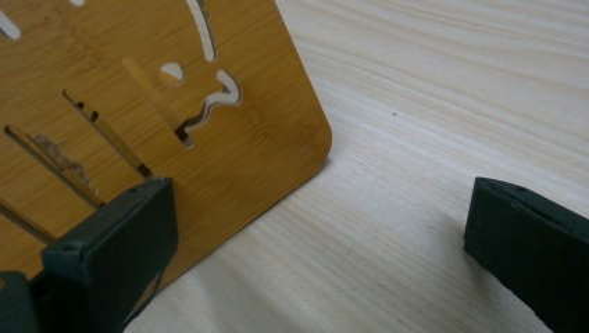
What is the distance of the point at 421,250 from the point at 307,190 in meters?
0.043

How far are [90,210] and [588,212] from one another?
0.146 meters

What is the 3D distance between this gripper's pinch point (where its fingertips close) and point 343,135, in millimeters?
25

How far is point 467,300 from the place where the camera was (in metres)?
0.089

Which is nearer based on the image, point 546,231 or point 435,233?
point 546,231

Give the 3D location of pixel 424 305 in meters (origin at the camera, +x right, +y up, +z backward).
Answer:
(0.039, -0.042, -0.089)

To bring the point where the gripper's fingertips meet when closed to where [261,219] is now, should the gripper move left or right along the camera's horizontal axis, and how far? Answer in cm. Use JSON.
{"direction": "left", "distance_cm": 2.1}

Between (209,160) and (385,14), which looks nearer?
(209,160)

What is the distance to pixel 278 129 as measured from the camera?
0.297 ft

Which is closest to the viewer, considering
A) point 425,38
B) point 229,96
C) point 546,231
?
point 546,231

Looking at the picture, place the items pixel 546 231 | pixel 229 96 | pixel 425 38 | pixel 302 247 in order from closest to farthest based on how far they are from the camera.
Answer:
pixel 546 231 < pixel 229 96 < pixel 302 247 < pixel 425 38

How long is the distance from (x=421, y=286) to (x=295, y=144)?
58mm

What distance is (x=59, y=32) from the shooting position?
63 millimetres

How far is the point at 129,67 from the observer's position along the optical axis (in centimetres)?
7.1

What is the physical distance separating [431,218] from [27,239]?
0.114 meters

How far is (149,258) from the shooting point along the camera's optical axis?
0.070 metres

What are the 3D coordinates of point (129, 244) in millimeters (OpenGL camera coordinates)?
(-34, -16, -62)

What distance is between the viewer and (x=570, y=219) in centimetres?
6.0

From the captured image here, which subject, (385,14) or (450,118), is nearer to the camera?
(450,118)

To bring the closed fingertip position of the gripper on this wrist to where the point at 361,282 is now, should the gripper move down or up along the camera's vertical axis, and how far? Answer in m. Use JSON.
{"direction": "down", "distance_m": 0.030}

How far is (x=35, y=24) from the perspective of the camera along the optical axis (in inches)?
2.40

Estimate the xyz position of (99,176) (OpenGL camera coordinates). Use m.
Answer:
(-0.049, -0.003, -0.075)

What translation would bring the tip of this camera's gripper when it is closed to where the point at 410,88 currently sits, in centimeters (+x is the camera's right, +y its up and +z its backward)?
(4.1, 4.0, -1.7)

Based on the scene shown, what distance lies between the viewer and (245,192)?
0.337 ft

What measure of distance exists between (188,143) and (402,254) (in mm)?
74

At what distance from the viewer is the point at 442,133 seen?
116 mm

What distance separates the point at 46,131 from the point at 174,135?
2.7 cm
